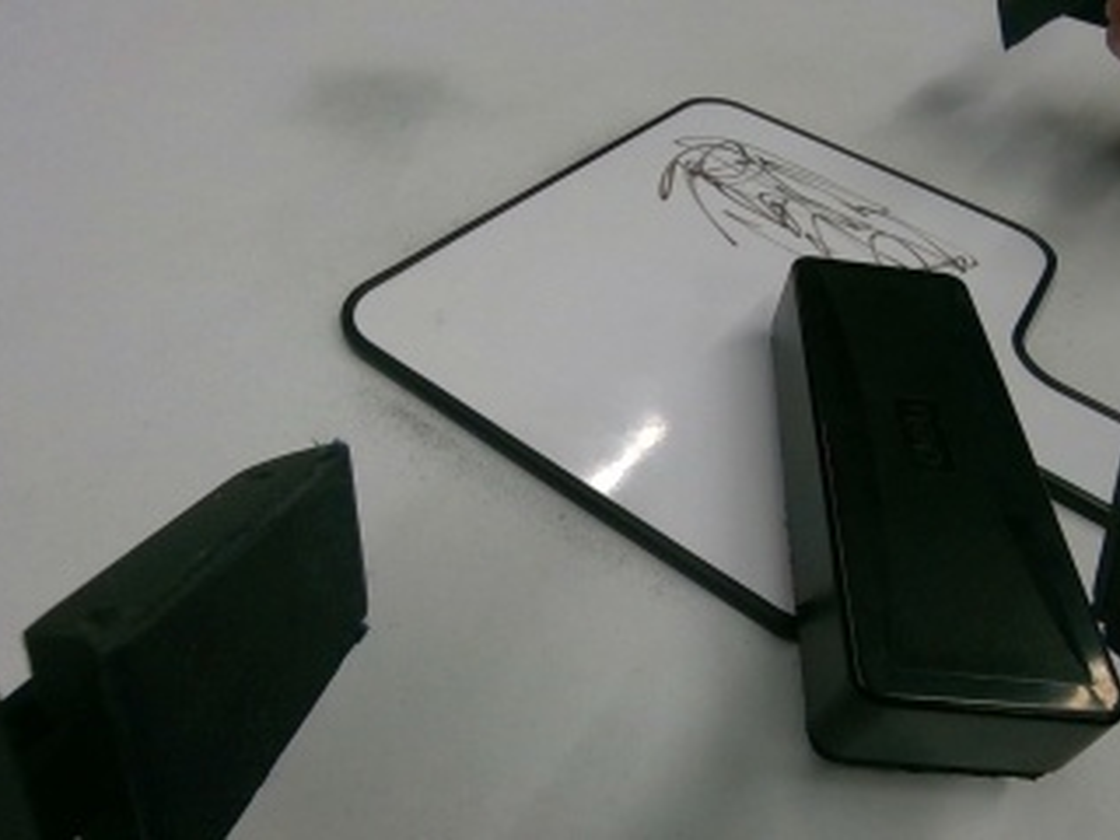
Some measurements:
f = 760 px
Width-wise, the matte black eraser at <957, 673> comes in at 52 mm.
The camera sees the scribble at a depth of 279 mm.
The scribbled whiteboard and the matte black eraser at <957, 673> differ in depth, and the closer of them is the matte black eraser.
